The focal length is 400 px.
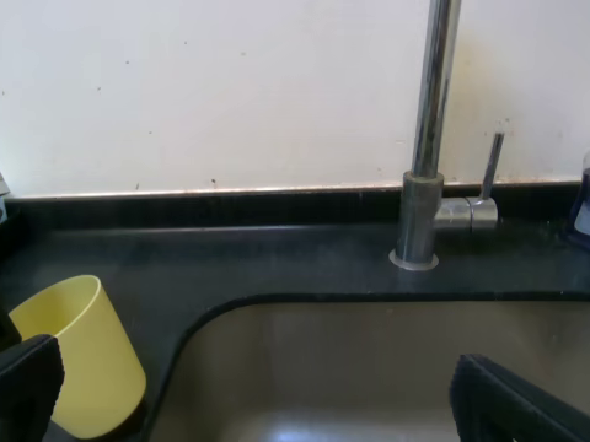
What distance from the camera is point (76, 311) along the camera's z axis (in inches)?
9.80

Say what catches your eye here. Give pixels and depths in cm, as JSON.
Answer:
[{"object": "yellow cup", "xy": [82, 354], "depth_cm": 21.5}]

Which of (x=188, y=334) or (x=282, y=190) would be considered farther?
(x=282, y=190)

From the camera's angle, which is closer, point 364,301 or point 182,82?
point 364,301

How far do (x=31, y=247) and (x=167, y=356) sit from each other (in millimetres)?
291

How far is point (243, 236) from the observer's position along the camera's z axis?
1.597ft

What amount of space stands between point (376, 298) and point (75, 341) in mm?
264

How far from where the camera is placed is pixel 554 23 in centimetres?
45.0

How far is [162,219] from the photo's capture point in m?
0.497

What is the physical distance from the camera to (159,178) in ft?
1.608

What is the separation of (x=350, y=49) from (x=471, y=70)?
13.7 cm

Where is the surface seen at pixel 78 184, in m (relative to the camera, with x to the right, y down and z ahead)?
(-0.278, -0.047, 0.490)

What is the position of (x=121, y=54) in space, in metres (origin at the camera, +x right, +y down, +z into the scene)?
(-0.194, -0.186, 0.432)

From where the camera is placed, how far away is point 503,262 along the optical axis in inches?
17.31

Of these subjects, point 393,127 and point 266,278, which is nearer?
point 266,278

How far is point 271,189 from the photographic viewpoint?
49.3 centimetres

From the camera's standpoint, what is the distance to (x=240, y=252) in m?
0.452

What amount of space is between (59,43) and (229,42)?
0.622 feet
